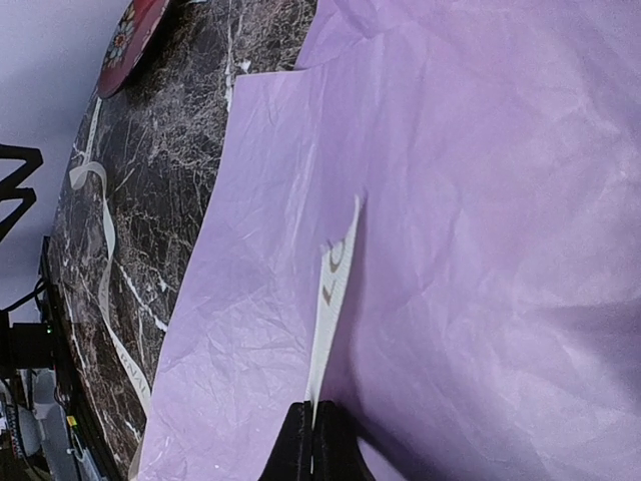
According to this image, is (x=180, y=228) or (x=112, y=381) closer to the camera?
(x=180, y=228)

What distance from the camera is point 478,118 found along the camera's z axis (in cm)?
10.2

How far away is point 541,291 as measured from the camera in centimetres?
8.5

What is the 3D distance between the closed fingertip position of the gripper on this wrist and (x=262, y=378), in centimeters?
5.9

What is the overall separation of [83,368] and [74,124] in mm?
346

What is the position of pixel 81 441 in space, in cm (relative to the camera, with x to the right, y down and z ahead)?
(-28.9, 25.2, 31.3)

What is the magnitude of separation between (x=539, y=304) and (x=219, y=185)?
0.149m

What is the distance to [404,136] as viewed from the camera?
0.390 ft

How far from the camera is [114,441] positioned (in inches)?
9.75

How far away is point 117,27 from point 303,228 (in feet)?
1.208

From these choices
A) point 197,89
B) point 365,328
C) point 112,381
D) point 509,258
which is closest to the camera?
point 509,258

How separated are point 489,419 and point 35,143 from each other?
23.23 inches

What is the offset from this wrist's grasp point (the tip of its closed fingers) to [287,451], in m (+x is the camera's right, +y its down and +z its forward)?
(-0.006, -0.005, -0.027)

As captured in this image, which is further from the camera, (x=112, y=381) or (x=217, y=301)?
(x=112, y=381)

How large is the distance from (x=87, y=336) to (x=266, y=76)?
302mm

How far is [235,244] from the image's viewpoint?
163 mm

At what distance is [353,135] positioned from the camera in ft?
0.439

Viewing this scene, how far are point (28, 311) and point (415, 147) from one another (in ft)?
2.400

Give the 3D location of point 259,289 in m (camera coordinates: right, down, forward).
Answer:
(-0.024, 0.022, 0.157)

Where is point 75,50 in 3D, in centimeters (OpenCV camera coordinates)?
(-32.8, -26.4, 34.8)

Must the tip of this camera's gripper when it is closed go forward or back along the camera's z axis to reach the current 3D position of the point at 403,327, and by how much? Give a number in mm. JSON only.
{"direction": "forward", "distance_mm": 19}

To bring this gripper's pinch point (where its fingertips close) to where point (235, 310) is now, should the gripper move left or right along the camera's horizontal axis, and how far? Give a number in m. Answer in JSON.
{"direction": "left", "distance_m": 0.038}

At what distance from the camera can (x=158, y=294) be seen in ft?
0.656

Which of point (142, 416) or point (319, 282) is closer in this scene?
point (319, 282)

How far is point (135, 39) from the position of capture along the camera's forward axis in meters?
0.284

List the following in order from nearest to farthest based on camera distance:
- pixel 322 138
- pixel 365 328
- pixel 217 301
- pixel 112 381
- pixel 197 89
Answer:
pixel 365 328 < pixel 322 138 < pixel 217 301 < pixel 197 89 < pixel 112 381

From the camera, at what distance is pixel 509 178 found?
0.095 meters
